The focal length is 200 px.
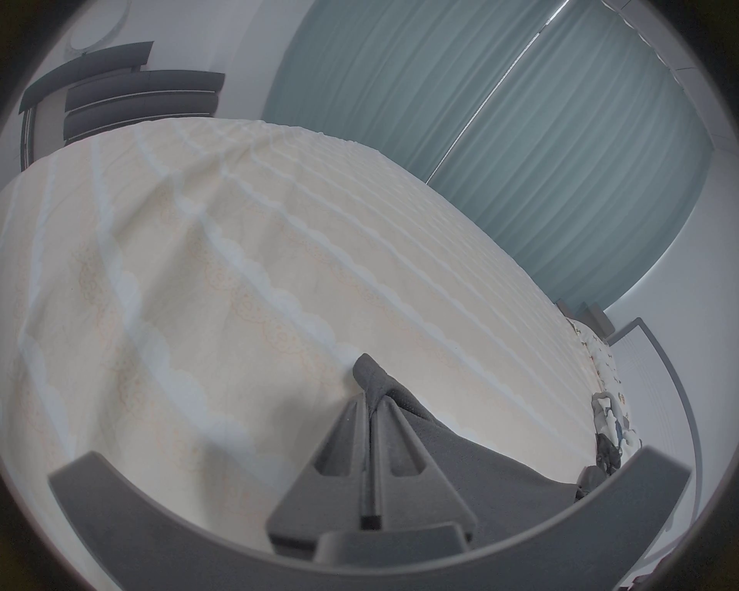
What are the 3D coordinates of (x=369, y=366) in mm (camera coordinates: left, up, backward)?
(-1, -43, -116)

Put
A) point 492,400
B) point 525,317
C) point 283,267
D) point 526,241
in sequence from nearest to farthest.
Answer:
point 283,267 < point 492,400 < point 525,317 < point 526,241

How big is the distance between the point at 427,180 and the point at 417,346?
1353mm

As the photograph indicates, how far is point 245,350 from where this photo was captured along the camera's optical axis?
93 mm

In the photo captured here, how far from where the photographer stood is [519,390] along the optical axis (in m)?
0.20

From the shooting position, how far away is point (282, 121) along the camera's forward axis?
1307 millimetres

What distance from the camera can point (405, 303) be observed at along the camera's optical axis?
187mm

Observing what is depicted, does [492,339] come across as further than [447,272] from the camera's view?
No

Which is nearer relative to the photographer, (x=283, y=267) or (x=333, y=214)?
(x=283, y=267)

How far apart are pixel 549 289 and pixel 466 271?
55.91 inches

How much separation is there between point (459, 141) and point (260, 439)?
1.50m

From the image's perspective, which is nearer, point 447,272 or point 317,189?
point 317,189

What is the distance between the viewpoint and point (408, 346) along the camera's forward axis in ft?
0.50

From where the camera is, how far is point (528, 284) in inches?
27.96

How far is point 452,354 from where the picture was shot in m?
0.17

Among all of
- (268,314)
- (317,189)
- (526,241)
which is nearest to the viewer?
(268,314)

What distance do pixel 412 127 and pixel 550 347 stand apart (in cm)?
139.6

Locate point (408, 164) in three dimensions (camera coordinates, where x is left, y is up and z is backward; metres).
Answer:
(-0.265, 0.878, -1.183)

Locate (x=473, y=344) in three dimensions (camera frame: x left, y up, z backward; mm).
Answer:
(-117, -55, -203)

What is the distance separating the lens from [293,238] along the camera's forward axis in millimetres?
165

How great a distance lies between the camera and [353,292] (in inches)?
6.35

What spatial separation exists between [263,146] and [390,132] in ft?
4.00

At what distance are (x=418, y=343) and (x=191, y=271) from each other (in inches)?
6.81
